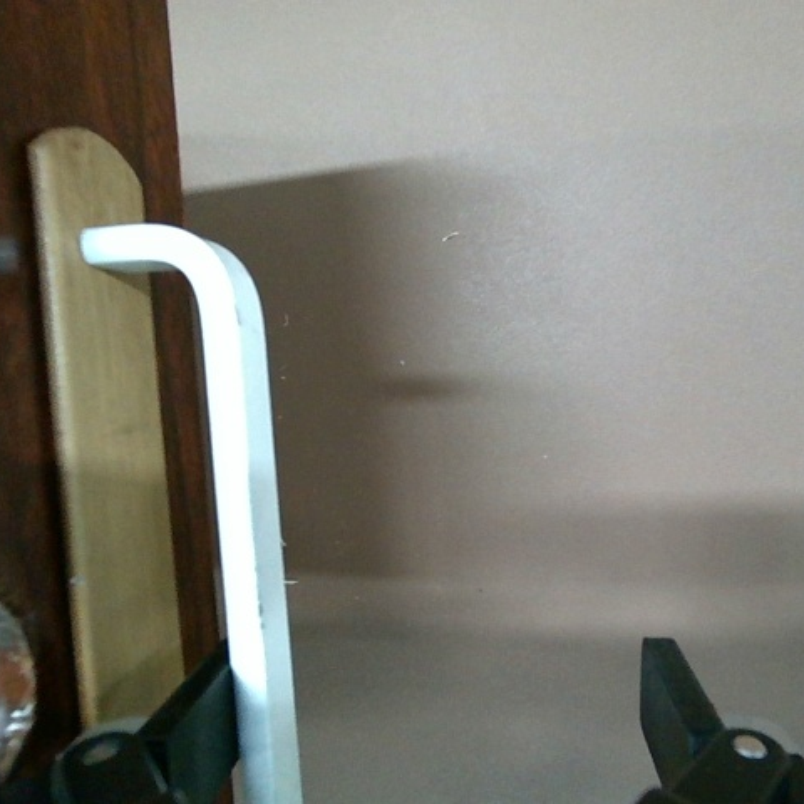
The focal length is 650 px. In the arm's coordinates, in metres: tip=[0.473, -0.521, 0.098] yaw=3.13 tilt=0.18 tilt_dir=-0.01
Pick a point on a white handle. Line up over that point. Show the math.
White handle: at (136, 247)
Spot straight below the gripper: (514, 538)
Gap right in the picture ≈ -0.051 m
Gap up in the picture ≈ 0.098 m
Picture right, in the arm's axes = (cos(yaw), sin(yaw)) = (cos(3.13), sin(3.13)) = (-1.000, 0.012)
Picture up, in the arm's axes = (-sin(yaw), cos(yaw)) = (-0.012, -1.000)
Move = gap right × picture right + gap up × picture up = -0.051 × (-1.000, 0.012) + 0.098 × (-0.012, -1.000) = (0.050, -0.099) m
Target = tip + move = (0.473, -0.521) + (0.050, -0.099) = (0.523, -0.620) m
Distance to move = √(0.050² + (-0.099)²) = 0.111 m
Lined up to begin with (within 0.02 m)? 0.111 ≥ 0.02, so no
